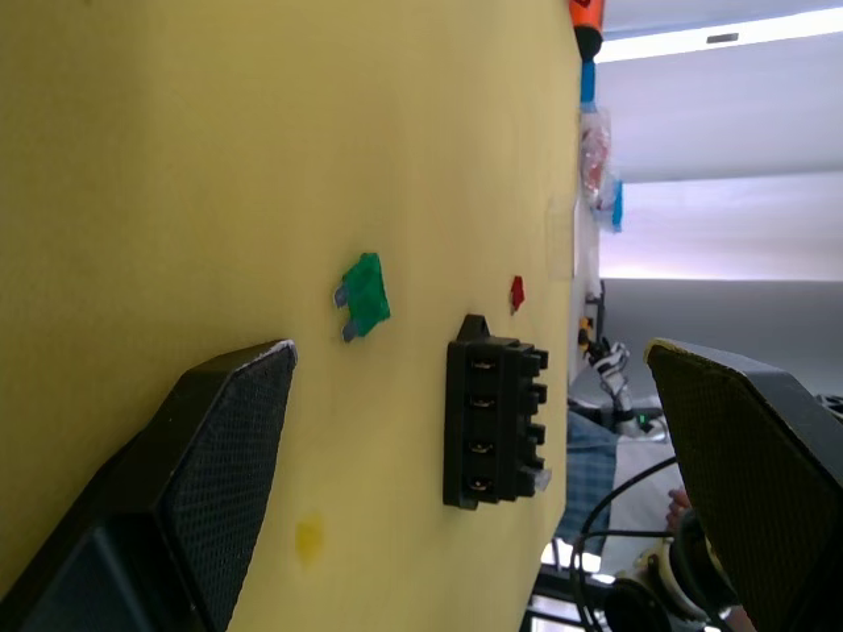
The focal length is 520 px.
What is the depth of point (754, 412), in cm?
6.8
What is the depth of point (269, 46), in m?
0.097
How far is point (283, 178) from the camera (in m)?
0.103
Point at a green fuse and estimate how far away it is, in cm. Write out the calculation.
Location: (361, 290)
Endpoints: (354, 266), (367, 332)
Size in the image = sqrt((367 - 354)^2 + (332 - 266)^2) = 67 px
Actual size: about 1.7 cm
Distance = focal length * actual size / size in the image = 520 * 1.7 / 67 = 13.2 cm
